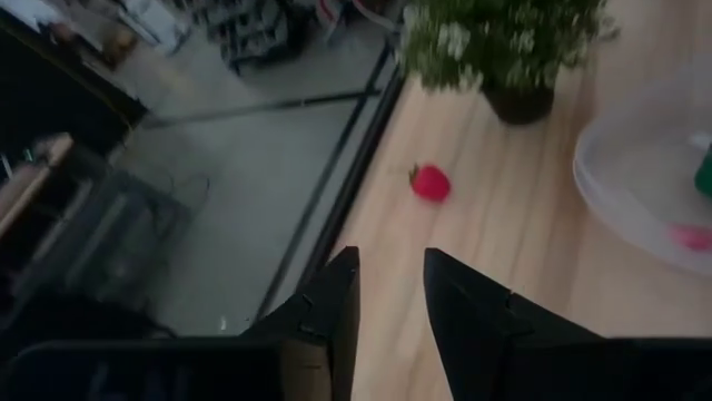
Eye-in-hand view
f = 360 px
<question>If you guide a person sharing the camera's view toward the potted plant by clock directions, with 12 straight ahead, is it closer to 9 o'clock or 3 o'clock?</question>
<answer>3 o'clock</answer>
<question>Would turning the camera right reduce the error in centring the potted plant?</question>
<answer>yes</answer>
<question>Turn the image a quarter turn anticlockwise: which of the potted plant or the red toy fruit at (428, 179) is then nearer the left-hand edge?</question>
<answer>the potted plant</answer>
